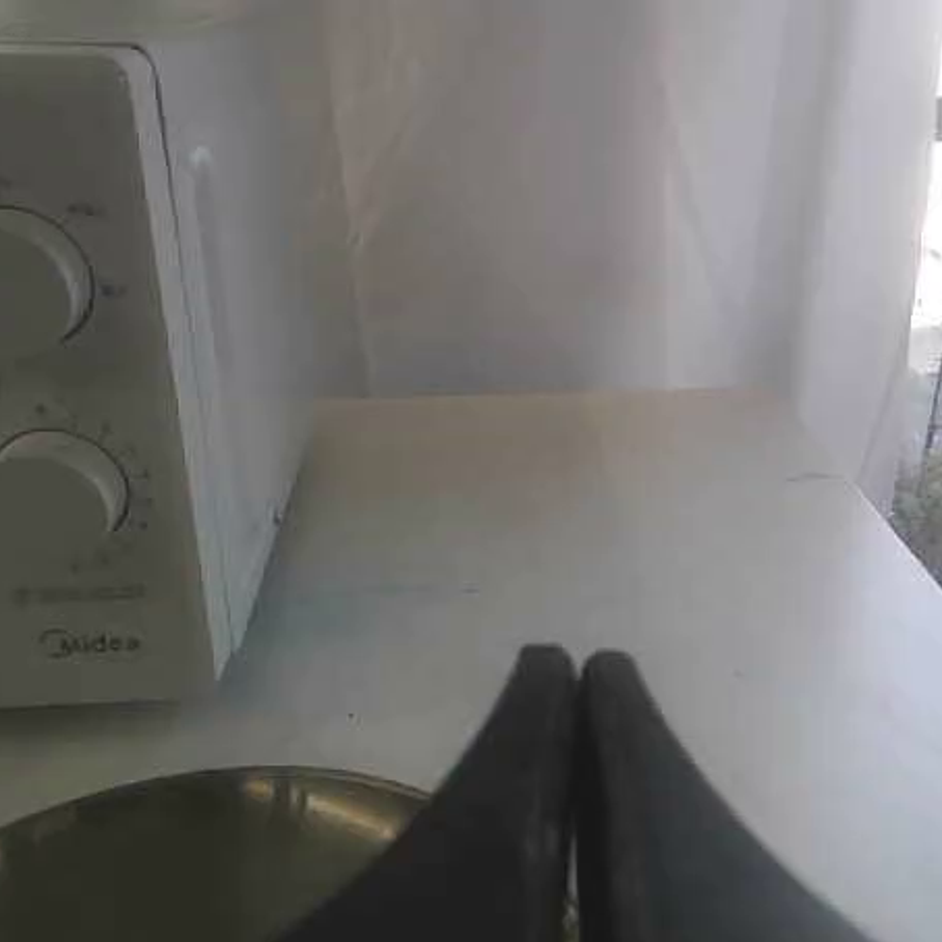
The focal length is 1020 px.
Please report the up or down distance, in the wrist camera image, between the gripper's pointing line and the knobs. Use inches. Leave out the unit. Use signs: + is down.
-0.3
How far to the left or right of where the gripper is pointing is the knobs (inches)? Leave out the unit. Positive means left.
7.1
Along the tool's pointing axis, how far past the tip is the knobs (inches)? Leave out the unit.
9.0
